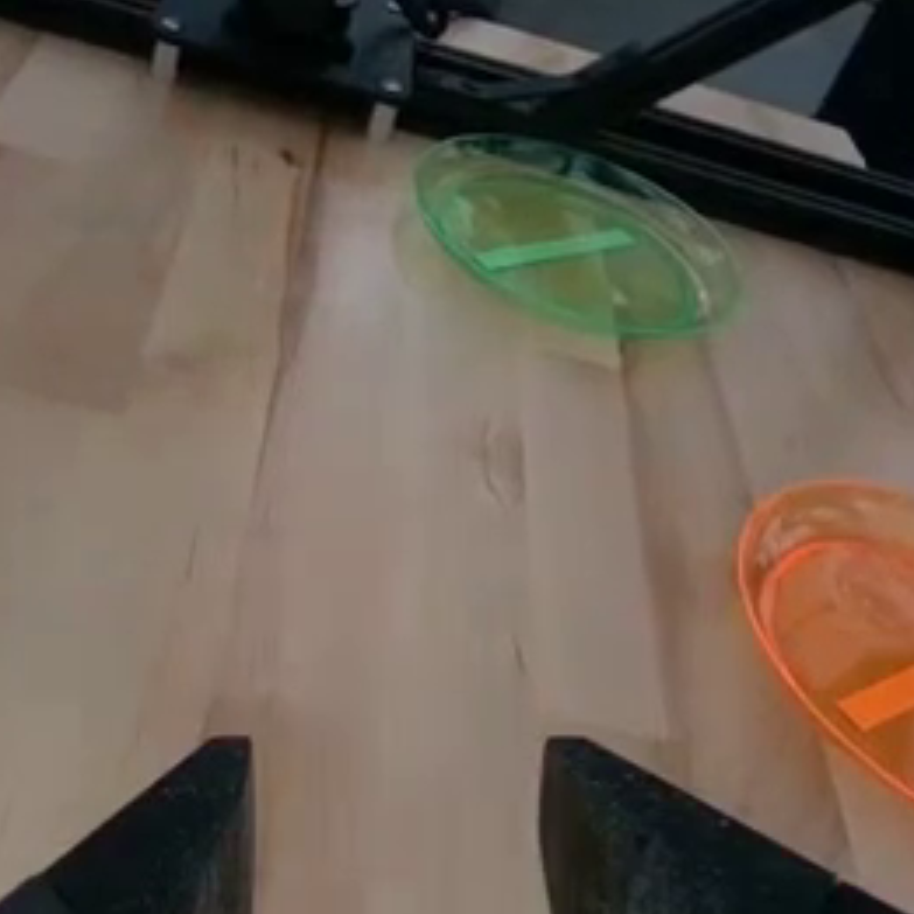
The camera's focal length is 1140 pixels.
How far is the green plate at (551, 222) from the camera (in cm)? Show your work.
True span ≈ 16.0 cm
Opposite edges: (420, 162), (727, 315)
Span in pixels = √((727 − 420)² + (315 − 162)²) = 343 px
Distance from the camera = focal length × true span ÷ span in pixels = 1140 × 16.0 ÷ 343 = 53.2 cm
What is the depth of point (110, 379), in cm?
37.8
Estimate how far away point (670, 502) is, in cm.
40.8
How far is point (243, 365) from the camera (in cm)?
40.2
